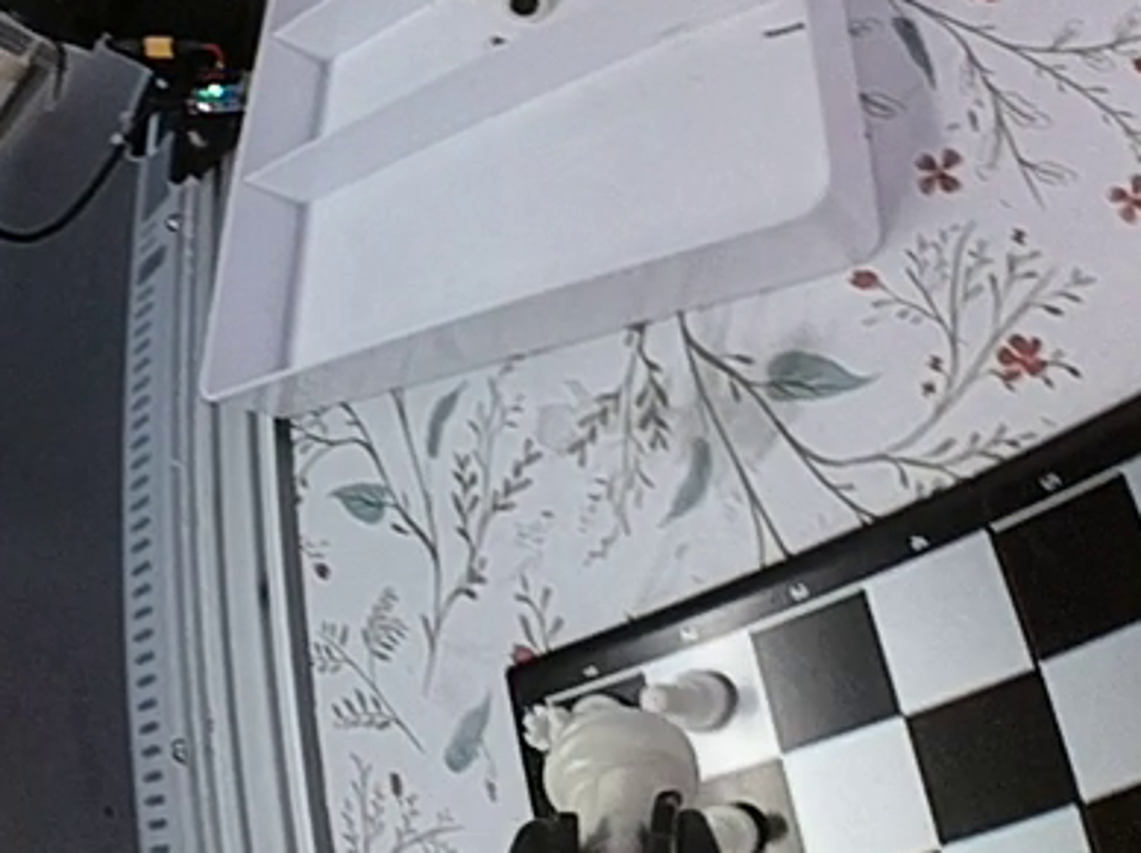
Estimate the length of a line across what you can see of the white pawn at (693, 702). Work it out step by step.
Physical size ≈ 2.3 cm
Edge pixels: (640, 702), (734, 702)
Size in the image = 734 − 640 = 94 px
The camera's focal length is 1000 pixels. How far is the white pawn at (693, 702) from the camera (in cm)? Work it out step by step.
Distance from the camera = focal length × physical size ÷ size in the image = 1000 × 2.3 ÷ 94 = 24.5 cm
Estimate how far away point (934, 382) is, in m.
0.241
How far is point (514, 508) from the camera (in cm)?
31.0
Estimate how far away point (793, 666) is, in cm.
22.3
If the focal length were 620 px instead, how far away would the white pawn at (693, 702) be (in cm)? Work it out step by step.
Distance from the camera = focal length × physical size ÷ size in the image = 620 × 2.3 ÷ 94 = 15.2 cm
